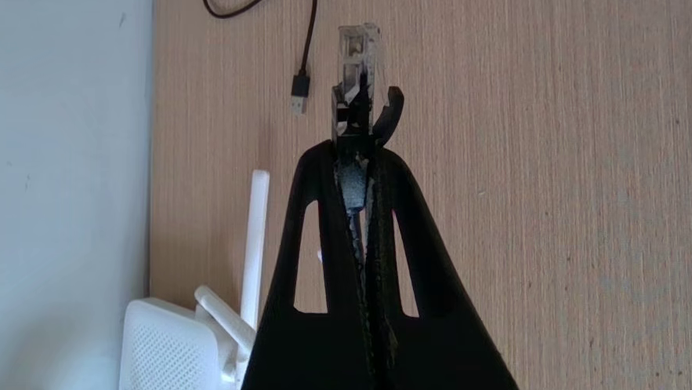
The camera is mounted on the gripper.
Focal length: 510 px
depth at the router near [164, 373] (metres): 0.420
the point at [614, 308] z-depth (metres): 0.289
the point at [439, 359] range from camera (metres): 0.076
